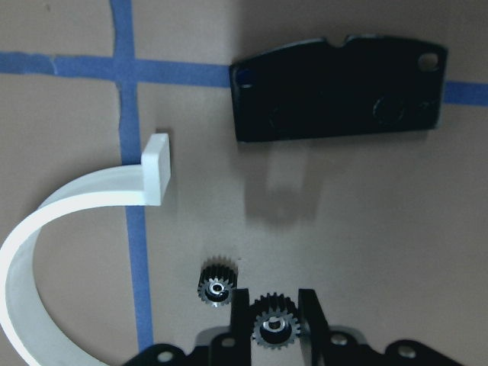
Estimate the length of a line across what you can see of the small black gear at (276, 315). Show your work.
Physical size: about 2.2 cm
Opposite edges: (276, 293), (276, 348)
Size in pixels = 348 - 293 = 55 px
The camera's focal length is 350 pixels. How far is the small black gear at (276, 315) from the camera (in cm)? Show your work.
Depth = focal length * physical size / size in pixels = 350 * 2.2 / 55 = 14.0 cm
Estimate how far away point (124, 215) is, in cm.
18.9
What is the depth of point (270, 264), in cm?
20.0
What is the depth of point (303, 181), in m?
0.18
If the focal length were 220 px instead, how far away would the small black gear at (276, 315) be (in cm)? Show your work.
Depth = focal length * physical size / size in pixels = 220 * 2.2 / 55 = 8.8 cm
